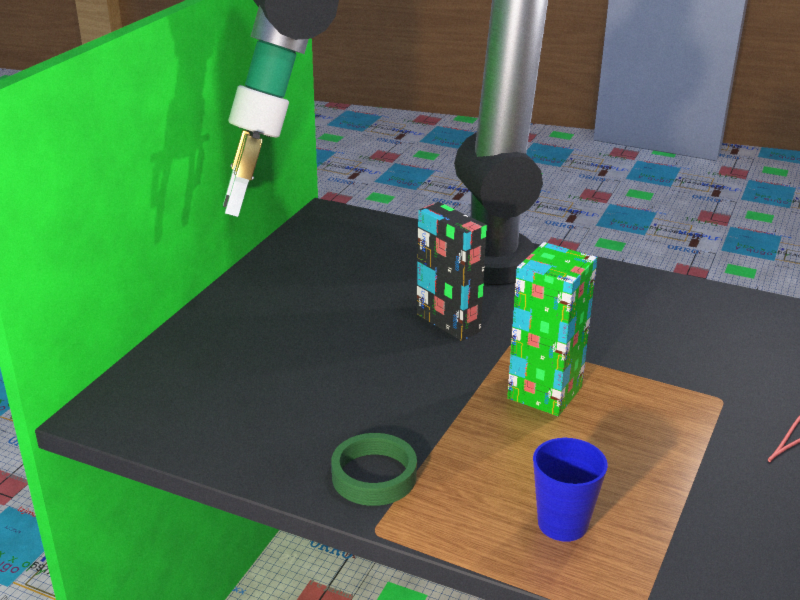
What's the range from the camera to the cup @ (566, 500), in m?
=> approx. 1.03 m
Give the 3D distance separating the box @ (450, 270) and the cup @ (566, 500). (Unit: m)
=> approx. 0.41 m
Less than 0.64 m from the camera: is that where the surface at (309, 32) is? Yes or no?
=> no
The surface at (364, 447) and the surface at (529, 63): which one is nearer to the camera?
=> the surface at (364, 447)
